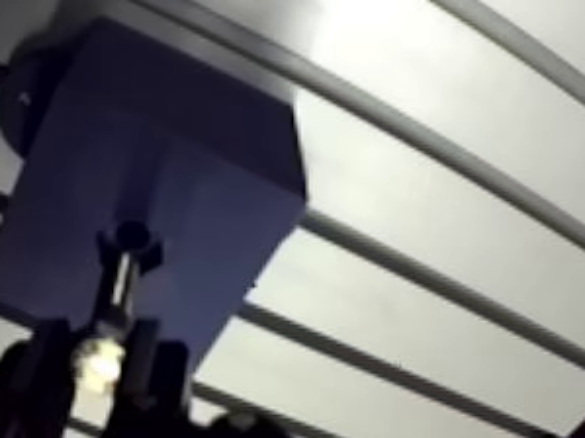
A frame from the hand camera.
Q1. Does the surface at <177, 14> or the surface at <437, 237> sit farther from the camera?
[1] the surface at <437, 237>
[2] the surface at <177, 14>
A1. 1

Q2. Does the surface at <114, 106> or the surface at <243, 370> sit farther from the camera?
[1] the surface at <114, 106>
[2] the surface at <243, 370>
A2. 2

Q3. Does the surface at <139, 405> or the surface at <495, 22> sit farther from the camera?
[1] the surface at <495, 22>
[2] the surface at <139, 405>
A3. 1

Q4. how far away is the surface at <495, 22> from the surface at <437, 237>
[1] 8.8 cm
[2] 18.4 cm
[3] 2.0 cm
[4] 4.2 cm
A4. 1

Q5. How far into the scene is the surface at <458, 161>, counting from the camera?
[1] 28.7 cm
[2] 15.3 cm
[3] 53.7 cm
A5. 1

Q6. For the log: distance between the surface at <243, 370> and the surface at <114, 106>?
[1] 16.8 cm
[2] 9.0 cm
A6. 1

